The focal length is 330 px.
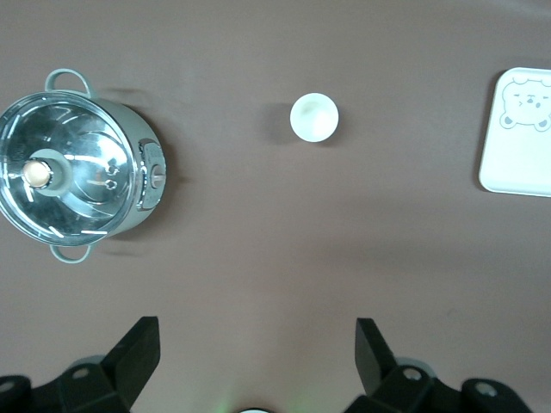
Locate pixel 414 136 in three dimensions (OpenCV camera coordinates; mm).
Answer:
(253, -137, 616)

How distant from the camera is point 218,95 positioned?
61.9cm

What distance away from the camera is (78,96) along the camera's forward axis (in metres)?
0.498

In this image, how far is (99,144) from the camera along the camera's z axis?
23.31 inches

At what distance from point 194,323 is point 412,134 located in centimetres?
57.5

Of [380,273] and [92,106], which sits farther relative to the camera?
[380,273]

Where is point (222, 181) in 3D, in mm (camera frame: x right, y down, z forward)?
(-107, -56, 645)

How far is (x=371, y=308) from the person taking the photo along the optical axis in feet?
2.219

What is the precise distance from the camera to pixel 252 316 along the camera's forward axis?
69.0 cm

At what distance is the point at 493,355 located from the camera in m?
0.683

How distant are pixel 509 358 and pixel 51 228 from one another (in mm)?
912

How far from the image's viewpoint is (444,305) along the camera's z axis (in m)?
0.669

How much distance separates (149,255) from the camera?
678 mm

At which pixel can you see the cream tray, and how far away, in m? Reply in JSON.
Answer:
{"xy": [507, 168], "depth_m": 0.610}

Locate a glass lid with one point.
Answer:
(77, 168)

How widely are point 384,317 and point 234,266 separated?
1.057ft

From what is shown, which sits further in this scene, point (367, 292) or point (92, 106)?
point (367, 292)

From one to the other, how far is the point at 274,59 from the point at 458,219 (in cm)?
46.0
